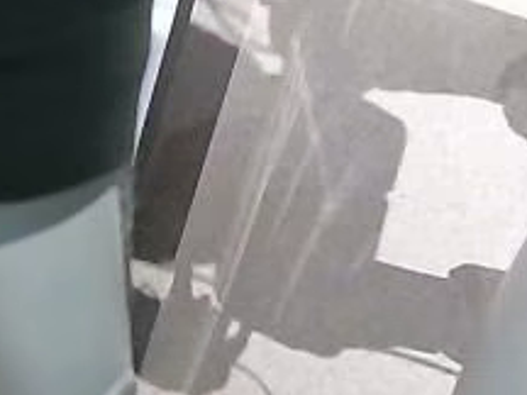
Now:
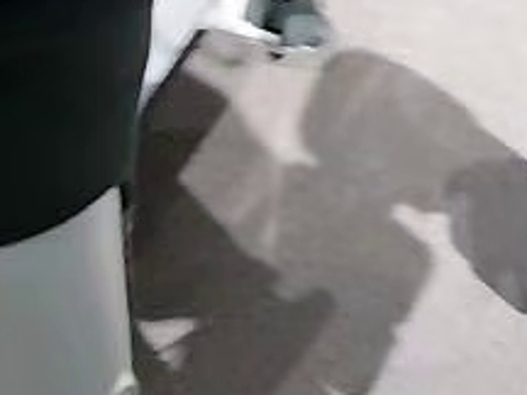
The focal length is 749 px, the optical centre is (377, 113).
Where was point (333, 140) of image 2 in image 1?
[338, 40]
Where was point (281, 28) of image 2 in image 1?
out of view
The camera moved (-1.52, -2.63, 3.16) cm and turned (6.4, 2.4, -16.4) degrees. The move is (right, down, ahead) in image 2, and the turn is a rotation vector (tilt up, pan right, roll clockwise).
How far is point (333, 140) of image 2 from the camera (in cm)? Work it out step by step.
Match in image 1: (338, 40)
Lens distortion: small
With the camera's turn undone = (338, 40) rotated by (-6.4, -2.4, 16.4) degrees = (317, 110)
Shift in y = 110 - 140 = -30 px
Pixels from centre = 110 - 113 = -3 px
Depth = (focal length · move down - pixels from centre · move ahead) / shift = (749 · (-2.63) - (-3) · 3.16) / (-30) = (-1969.87 - (-9.48)) / (-30) = -1960.39 / (-30) = 65.3 cm
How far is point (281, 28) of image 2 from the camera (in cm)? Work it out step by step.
Match in image 1: out of view, so can't triangulate
Estimated depth ≈ 58.2 cm
